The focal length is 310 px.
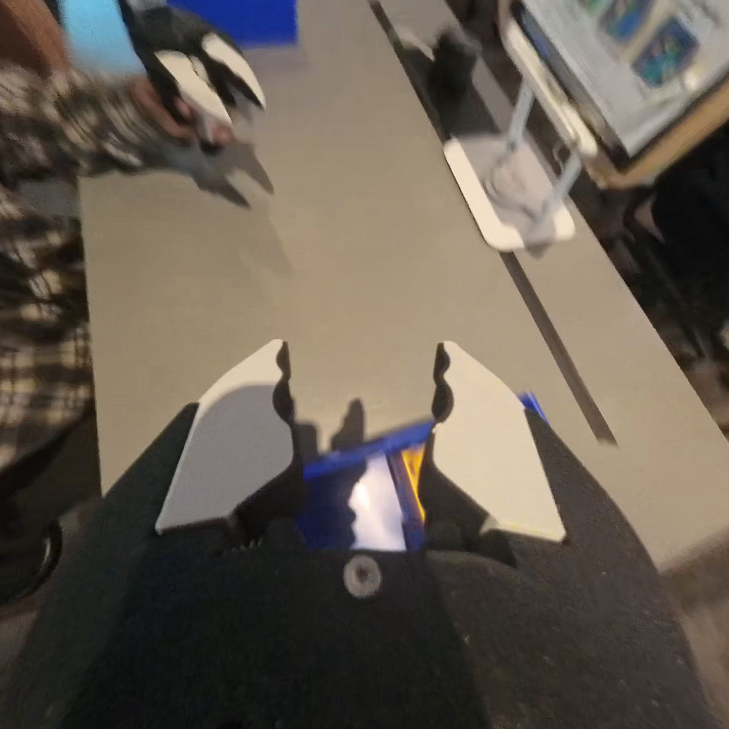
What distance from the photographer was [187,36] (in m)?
0.322

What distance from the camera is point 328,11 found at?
629mm

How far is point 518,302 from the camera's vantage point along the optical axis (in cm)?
45.5

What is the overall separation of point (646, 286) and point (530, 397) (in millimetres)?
1319

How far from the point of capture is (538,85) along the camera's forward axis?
1.191 ft

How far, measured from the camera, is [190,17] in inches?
13.00

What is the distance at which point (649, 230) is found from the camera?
1091 mm

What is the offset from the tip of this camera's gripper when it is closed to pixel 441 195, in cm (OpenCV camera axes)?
(12.7, -27.0, 36.3)

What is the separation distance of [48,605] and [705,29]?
19.47 inches

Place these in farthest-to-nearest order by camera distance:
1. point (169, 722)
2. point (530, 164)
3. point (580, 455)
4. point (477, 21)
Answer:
point (477, 21) > point (530, 164) > point (580, 455) > point (169, 722)

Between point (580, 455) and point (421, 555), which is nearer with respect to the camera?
point (421, 555)

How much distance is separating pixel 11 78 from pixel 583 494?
0.716 m

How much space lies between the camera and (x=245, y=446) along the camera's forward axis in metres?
0.076

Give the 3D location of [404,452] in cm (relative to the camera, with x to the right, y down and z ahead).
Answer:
(3.9, 8.5, 29.6)

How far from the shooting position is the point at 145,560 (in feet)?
0.178

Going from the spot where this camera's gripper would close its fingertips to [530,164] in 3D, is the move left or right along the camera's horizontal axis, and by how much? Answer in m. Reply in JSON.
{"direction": "right", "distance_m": 0.295}

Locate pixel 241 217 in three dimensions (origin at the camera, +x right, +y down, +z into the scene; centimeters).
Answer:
(-18.3, -21.9, 45.5)

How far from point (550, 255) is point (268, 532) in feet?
1.879

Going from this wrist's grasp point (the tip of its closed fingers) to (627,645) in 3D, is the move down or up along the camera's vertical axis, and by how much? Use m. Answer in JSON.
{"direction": "down", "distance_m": 0.051}

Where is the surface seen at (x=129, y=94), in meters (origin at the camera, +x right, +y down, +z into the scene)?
(-0.287, -0.329, 0.373)

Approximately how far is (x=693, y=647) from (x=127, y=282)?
178.8 cm

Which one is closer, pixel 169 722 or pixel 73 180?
pixel 169 722

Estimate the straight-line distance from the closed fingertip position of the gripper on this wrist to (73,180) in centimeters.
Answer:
60.7

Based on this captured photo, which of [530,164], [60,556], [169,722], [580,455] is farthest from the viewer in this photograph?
[60,556]

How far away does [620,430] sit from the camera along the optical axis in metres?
0.406

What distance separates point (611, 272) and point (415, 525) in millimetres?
500

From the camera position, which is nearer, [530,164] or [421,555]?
[421,555]
